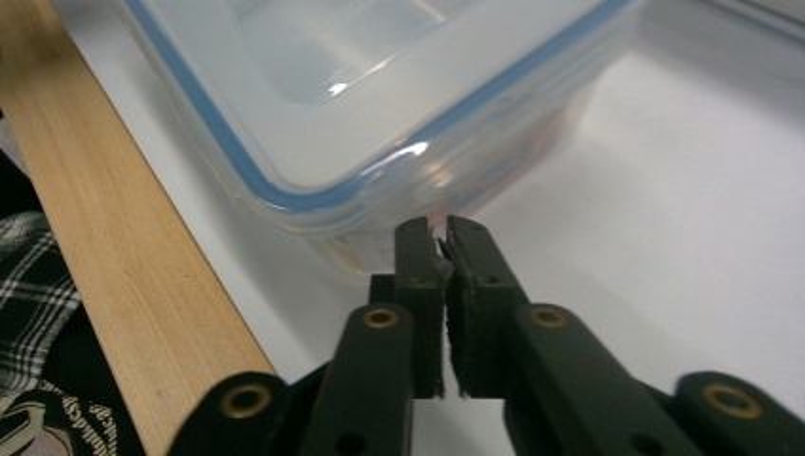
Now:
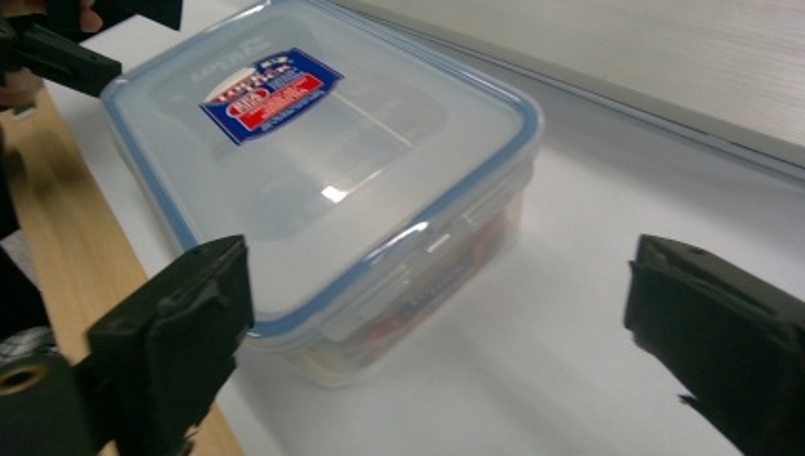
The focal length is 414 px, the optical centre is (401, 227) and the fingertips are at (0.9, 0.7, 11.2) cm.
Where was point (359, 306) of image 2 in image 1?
[413, 187]
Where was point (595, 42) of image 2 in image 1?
out of view
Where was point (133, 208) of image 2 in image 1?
[131, 87]
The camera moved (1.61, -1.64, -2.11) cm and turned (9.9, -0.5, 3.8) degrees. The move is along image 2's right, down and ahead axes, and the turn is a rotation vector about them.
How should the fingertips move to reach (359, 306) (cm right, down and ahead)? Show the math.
Same point in image 1: (413, 187)
Lens distortion: small
Corrected for the turn = (413, 187) rotated by (-9.9, 0.5, -3.8) degrees = (416, 258)
Parallax in x = 416 - 359 = 57 px
Pixels from centre = 416 - 401 = 15 px
Depth = (focal length × move right - pixels from centre × move ahead) / parallax = (414 × 1.61 - 15 × (-2.11)) / 57 = (666.54 - (-31.65)) / 57 = 698.19 / 57 = 12.2 cm
Right of the camera = (x - centre x) × depth / focal length = (359 - 401) × 12.2 / 414 = -1.2 cm
Down from the camera = (y - centre y) × depth / focal length = (306 - 227) × 12.2 / 414 = 2.3 cm
Offset = (right, down, depth) - fingertips = (-1.2, 2.3, 12.2) - (0.9, 0.7, 11.2) = (-2.1, 1.6, 1.0) cm
Between the fingers? no
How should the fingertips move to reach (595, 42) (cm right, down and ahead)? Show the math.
Same point in image 1: out of view, so can't triangulate
Estimated depth ≈ 23.9 cm
Right of the camera ≈ 11.3 cm
Down from the camera ≈ -10.8 cm
Offset = (right, down, depth) - fingertips = (11.3, -10.8, 23.9) - (0.9, 0.7, 11.2) = (10.4, -11.5, 12.7) cm
Between the fingers? no
